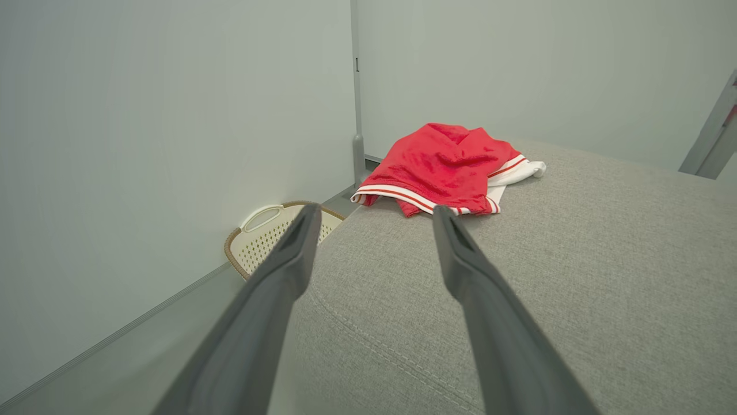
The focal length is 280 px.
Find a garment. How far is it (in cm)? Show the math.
Position in the image: (451, 168)
Endpoints: (374, 171), (544, 166)
Apparent span = sqrt((544 - 374)**2 + (171 - 166)**2) = 170 px
Physical span ~ 22.6 cm
Depth = focal length * physical span / apparent span = 280 * 22.6 / 170 = 37.2 cm
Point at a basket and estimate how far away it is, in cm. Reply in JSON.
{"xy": [251, 241], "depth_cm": 67.2}
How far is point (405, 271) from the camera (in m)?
0.272
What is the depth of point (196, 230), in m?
0.569
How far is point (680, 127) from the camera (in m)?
0.600
